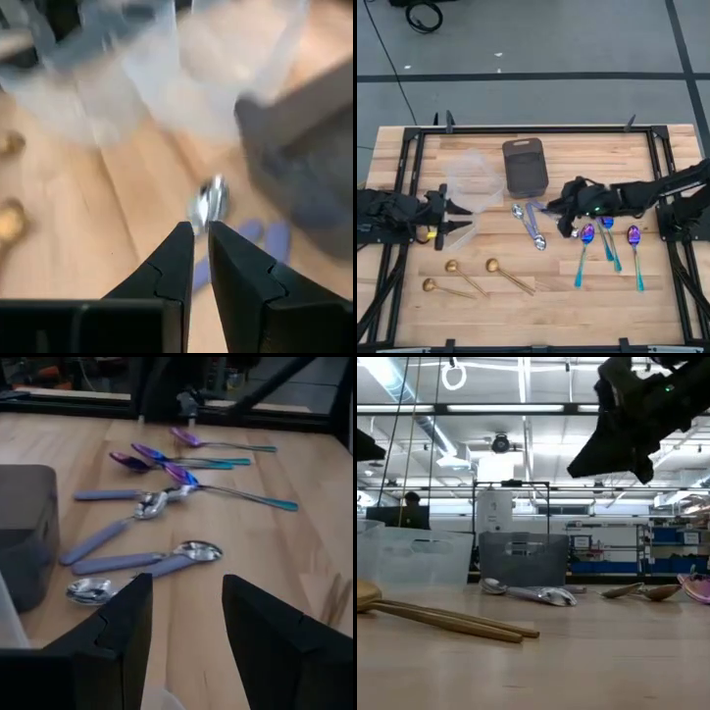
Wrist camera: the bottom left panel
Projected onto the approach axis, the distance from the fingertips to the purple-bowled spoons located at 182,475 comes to 372 millimetres.
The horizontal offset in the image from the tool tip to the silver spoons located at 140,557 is 35 millimetres left.
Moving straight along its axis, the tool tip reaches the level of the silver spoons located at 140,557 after 223 millimetres.
